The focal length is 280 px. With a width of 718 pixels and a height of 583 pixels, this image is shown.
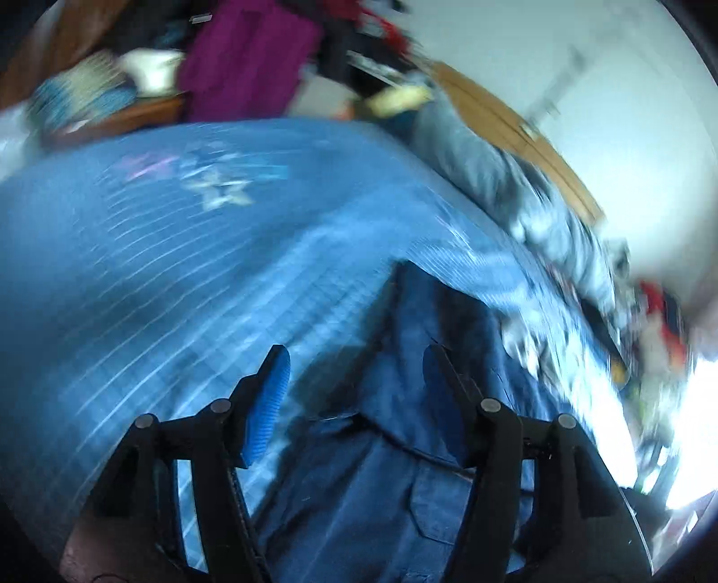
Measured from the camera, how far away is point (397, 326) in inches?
9.13

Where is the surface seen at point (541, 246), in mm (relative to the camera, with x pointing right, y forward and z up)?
(800, 966, 194)

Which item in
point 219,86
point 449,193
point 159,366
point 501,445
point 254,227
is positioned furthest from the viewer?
point 449,193

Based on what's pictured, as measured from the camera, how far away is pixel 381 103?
1.044m

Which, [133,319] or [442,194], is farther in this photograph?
[442,194]

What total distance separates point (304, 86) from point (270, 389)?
1228 mm

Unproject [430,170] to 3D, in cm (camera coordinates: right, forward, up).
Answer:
(29.4, 96.0, 46.9)

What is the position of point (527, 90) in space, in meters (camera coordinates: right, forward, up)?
(1.011, 1.029, 1.178)

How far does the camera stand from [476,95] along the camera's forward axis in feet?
3.763

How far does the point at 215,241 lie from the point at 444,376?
20.7 cm

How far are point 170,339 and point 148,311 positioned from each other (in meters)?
0.026

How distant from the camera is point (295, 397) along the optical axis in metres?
0.161

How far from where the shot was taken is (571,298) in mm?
931

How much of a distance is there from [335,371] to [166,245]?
0.545 feet

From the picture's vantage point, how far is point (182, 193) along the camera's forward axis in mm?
225

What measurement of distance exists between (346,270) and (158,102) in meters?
0.775

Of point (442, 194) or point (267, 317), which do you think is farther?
point (442, 194)

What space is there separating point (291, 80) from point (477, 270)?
0.962m

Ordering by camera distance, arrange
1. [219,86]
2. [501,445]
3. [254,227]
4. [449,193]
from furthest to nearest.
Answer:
[449,193] → [219,86] → [254,227] → [501,445]

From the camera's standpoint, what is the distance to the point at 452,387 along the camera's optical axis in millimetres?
79

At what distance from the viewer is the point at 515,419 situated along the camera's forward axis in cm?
6.1

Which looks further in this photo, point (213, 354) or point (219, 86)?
point (219, 86)

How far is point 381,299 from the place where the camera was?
259 mm
